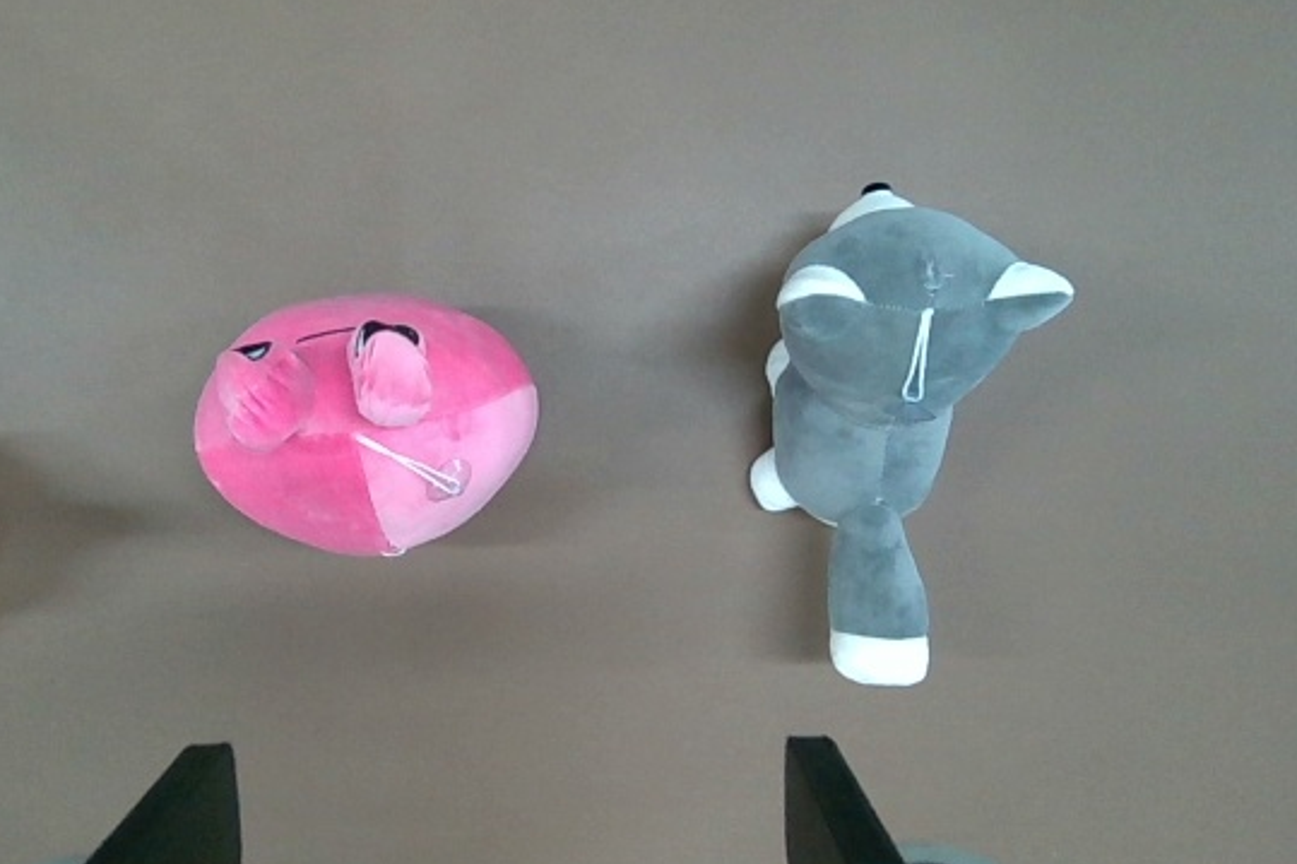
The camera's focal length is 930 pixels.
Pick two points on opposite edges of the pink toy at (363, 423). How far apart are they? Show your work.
Physical size ≈ 14.4 cm
Edges: (323, 546), (406, 297)
Size in pixels = sqrt((406 - 323)^2 + (546 - 297)^2) = 262 px
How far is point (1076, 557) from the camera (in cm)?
60.9
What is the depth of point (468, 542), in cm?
61.6
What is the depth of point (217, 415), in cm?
45.2
